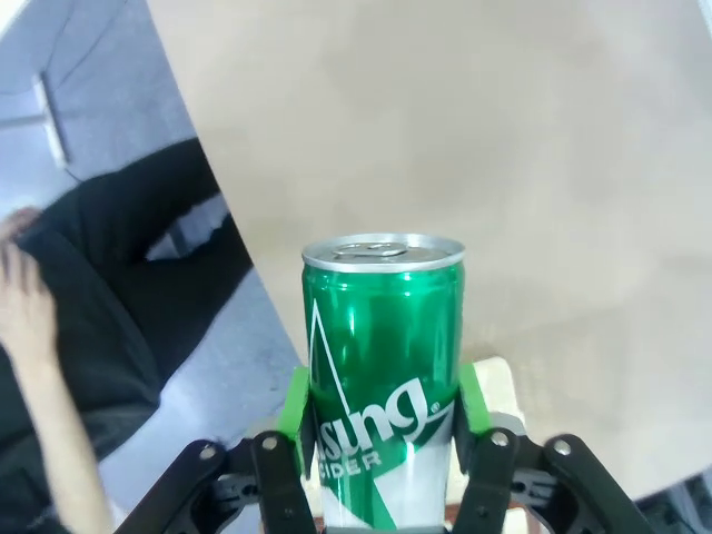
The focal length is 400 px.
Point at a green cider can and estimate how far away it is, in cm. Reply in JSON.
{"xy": [382, 292], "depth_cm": 10.5}
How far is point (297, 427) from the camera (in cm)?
10.8
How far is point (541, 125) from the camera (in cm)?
34.3
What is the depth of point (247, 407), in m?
1.709
